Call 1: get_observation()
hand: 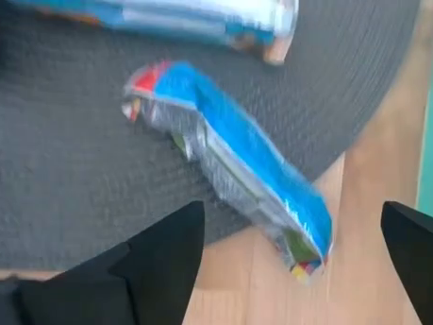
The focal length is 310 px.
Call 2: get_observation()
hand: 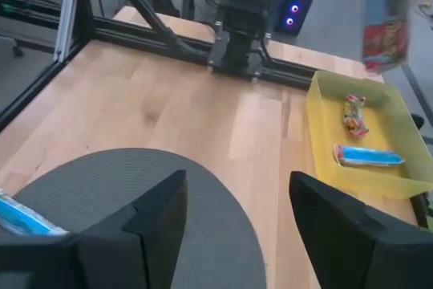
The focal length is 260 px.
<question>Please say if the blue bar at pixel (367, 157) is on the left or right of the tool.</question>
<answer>For the blue bar at pixel (367, 157), it's right.</answer>
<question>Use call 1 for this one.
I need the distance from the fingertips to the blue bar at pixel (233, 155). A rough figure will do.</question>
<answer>Roughly 4 cm.</answer>
